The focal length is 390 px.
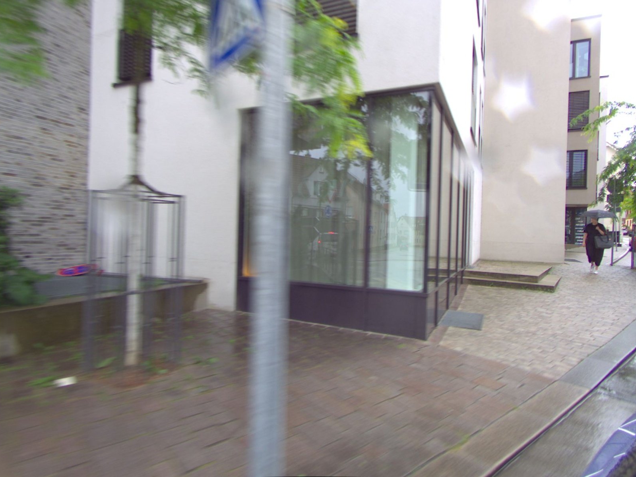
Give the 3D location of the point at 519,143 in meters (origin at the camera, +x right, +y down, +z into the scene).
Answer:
(7.75, -3.51, 15.22)

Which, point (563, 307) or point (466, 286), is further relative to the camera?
point (466, 286)

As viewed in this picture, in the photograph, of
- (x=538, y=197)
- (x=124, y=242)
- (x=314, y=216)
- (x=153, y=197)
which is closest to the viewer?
(x=124, y=242)

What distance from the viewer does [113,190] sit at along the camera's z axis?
3.55 m

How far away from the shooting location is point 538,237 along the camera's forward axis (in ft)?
49.1

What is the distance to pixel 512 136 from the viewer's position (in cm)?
1538

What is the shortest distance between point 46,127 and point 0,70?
6.23 metres

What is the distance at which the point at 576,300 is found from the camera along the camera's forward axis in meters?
8.05

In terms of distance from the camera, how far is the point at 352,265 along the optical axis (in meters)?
6.06

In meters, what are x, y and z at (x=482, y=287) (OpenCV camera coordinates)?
(3.89, 1.11, 9.38)

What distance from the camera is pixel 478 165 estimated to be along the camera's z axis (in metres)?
13.0

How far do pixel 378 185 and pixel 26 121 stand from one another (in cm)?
626

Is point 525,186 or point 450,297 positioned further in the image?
point 525,186

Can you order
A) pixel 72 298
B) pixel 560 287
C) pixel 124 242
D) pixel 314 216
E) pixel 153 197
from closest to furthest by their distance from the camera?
pixel 124 242, pixel 72 298, pixel 314 216, pixel 153 197, pixel 560 287

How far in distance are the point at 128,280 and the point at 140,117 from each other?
1472mm

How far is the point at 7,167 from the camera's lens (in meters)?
6.66

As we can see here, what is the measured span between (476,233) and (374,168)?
7.90 m

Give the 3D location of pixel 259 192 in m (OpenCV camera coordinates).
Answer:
(-1.01, -0.77, 6.85)

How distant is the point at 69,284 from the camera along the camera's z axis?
5916mm

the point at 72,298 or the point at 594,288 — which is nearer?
the point at 72,298

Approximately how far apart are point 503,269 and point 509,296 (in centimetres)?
224

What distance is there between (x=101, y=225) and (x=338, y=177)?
3611 millimetres

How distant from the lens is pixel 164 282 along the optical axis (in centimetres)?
665
